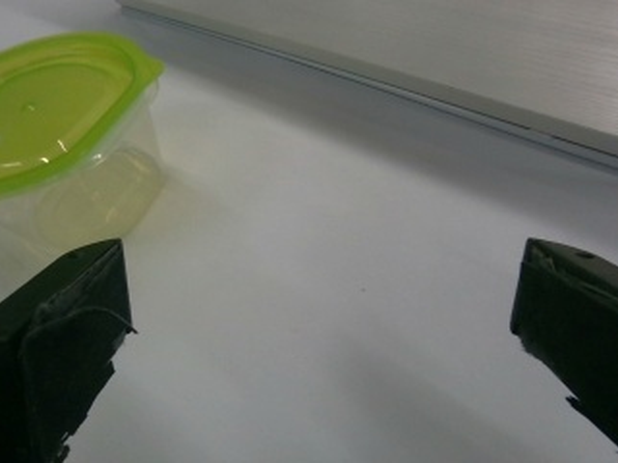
Q: How much distance separates the camera from pixel <578, 108> in centimetres? Digits only.
A: 19.1
Q: How much distance separates the camera from pixel <55, 110> in centimetres? Digits only.
A: 17.1
Q: How much distance separates the camera from pixel <238, 118> in centimetres? Digits only.
A: 23.9
Q: How much distance separates the camera from pixel <356, 62> in centimetres? Digits only.
A: 23.4
Q: How much distance separates the camera from pixel <425, 435> in centimetres? Digits only.
A: 13.7
Q: How much distance separates the camera from pixel <553, 41> in centimetres? Digits only.
A: 22.1
